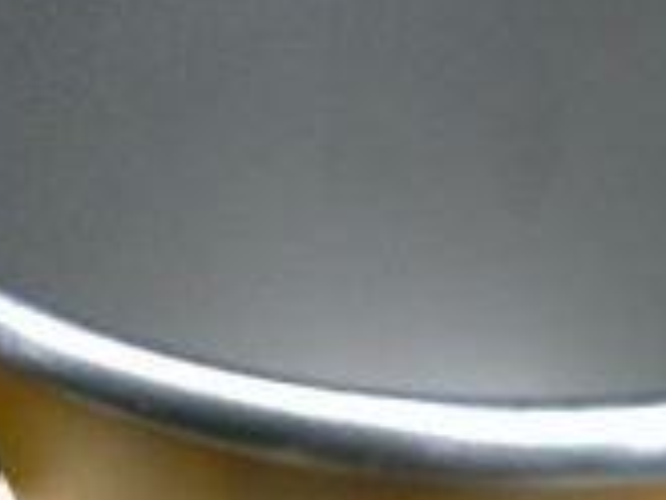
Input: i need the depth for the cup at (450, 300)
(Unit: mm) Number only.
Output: 134
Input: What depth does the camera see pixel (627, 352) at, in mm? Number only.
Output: 112
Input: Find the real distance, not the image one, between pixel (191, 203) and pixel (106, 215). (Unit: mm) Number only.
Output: 17
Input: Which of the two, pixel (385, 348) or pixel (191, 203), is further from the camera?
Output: pixel (385, 348)
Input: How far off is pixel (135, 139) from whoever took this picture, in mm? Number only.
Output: 104
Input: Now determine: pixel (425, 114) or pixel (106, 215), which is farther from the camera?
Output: pixel (425, 114)
